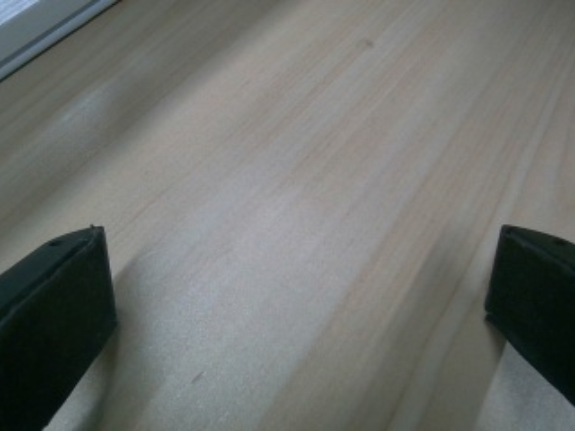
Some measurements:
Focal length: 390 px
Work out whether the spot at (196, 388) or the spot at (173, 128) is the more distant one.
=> The spot at (173, 128)
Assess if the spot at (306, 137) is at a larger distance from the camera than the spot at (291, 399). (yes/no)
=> Yes
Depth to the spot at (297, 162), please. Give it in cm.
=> About 11.7cm
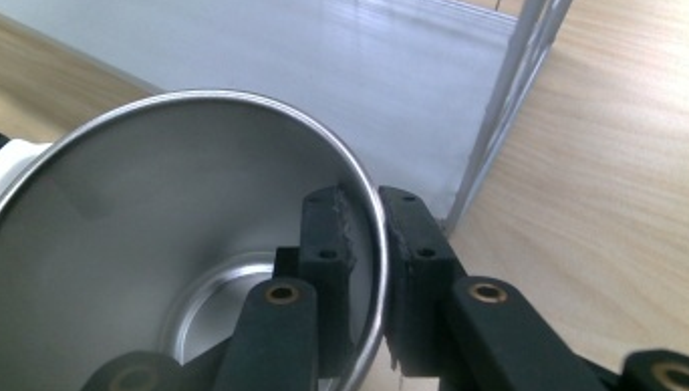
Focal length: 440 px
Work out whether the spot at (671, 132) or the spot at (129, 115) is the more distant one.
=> The spot at (671, 132)
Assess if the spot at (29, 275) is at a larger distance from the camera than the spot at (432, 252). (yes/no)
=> Yes
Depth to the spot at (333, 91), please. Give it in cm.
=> About 24.7cm
